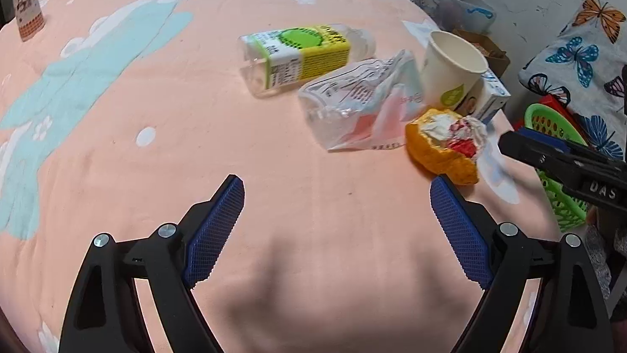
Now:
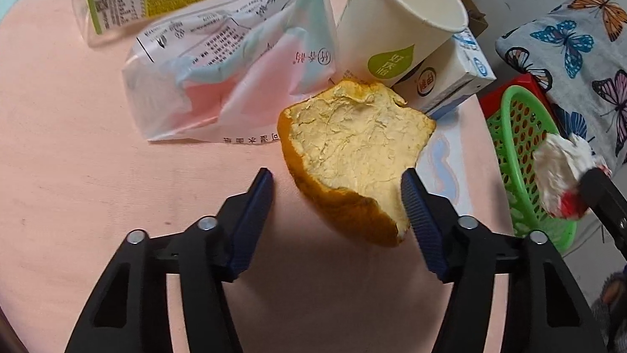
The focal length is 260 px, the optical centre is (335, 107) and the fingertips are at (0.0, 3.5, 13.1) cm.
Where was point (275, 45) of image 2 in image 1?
[390, 94]
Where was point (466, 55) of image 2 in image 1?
[491, 85]
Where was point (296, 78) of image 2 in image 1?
[403, 112]
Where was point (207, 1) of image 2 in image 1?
[338, 70]
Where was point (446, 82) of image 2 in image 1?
[482, 103]
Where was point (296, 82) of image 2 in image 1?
[403, 114]
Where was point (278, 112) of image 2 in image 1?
[400, 130]
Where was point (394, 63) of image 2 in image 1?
[454, 96]
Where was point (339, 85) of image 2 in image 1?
[428, 112]
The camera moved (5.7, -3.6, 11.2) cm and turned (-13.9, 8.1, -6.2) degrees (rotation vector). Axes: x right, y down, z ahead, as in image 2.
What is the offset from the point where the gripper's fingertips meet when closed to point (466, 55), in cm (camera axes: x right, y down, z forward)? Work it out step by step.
In image 1: (491, 85)
Lens distortion: too large to triangulate
Depth by eye ≈ 14.9 cm
Right of the camera ≈ 8.4 cm
Down from the camera ≈ -3.4 cm
From the fingertips = (right, down, depth) - fingertips = (8.4, -3.4, 14.9) - (0.0, 3.5, 13.1) = (8.4, -6.9, 1.8) cm
Between the fingers? no
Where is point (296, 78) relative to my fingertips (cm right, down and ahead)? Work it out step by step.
In image 1: (403, 112)
Lens distortion: small
Corrected for the turn = (403, 112) rotated by (13.9, -8.1, 6.2) degrees = (368, 54)
Parallax in x = 368 - 296 = 72 px
Pixels from centre = 368 - 335 = 33 px
Depth = (focal length × move right - pixels from centre × move ahead) / parallax = (260 × 5.7 - 33 × 11.2) / 72 = (1482 - 369.6) / 72 = 1112.4 / 72 = 15.5 cm
Right of the camera = (x - centre x) × depth / focal length = (296 - 335) × 15.5 / 260 = -2.3 cm
Down from the camera = (y - centre y) × depth / focal length = (78 - 107) × 15.5 / 260 = -1.7 cm
From the fingertips = (right, down, depth) - fingertips = (-2.3, -1.7, 15.5) - (0.0, 3.5, 13.1) = (-2.3, -5.2, 2.4) cm
Between the fingers? no
